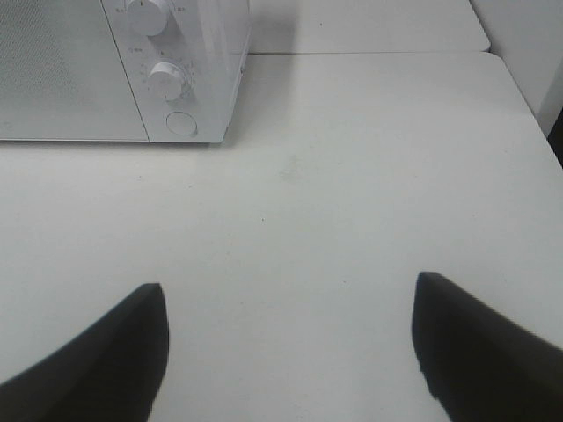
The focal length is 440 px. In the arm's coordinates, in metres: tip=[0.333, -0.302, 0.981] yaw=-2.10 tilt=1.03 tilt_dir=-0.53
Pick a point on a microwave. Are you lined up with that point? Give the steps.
Microwave: at (114, 69)
Where the gripper would land if it went straight down: below the image
Offset right in the image ~ -0.173 m
Offset up in the image ~ 0.354 m
Image right, in the arm's axes = (cos(yaw), sin(yaw)) = (cos(-2.10), sin(-2.10)) = (-0.505, -0.863)
Image up, in the arm's axes = (-sin(yaw), cos(yaw)) = (0.863, -0.505)
Move = offset right * image right + offset up * image up = -0.173 * (-0.505, -0.863) + 0.354 * (0.863, -0.505) = (0.393, -0.029) m
New position = tip + move = (0.333, -0.302) + (0.393, -0.029) = (0.726, -0.331) m
Length of the move = sqrt(0.393**2 + (-0.029)**2) = 0.394 m
Lined up (within 0.02 m)? 0.394 >= 0.02, so no
